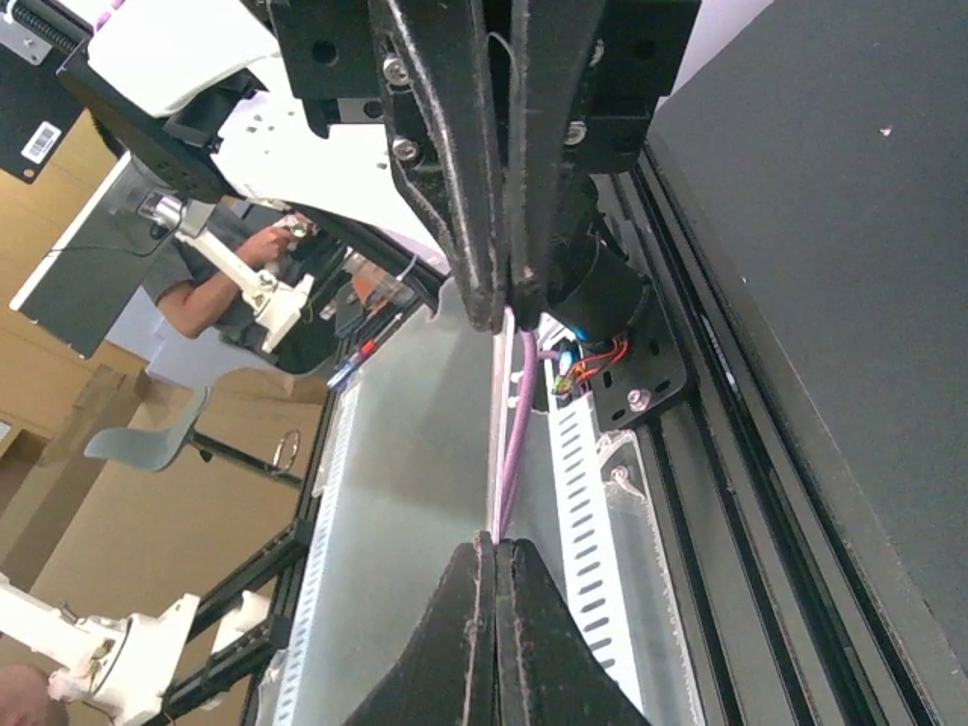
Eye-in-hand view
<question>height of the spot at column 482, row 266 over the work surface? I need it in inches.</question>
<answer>roughly 9.0 inches</answer>
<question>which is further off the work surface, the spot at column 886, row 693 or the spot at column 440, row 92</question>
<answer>the spot at column 440, row 92</answer>
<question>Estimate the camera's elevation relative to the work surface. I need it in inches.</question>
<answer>roughly 10.5 inches</answer>
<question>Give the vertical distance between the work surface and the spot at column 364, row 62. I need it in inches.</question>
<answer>roughly 10.2 inches</answer>
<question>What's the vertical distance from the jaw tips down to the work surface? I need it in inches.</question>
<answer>roughly 8.1 inches</answer>
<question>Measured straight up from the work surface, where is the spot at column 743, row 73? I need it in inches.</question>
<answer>roughly 0.0 inches</answer>
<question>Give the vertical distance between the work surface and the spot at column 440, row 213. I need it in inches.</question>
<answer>roughly 9.1 inches</answer>
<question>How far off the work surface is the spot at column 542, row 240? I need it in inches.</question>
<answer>roughly 8.8 inches</answer>
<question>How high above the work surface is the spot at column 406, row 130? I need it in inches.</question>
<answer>roughly 9.6 inches</answer>
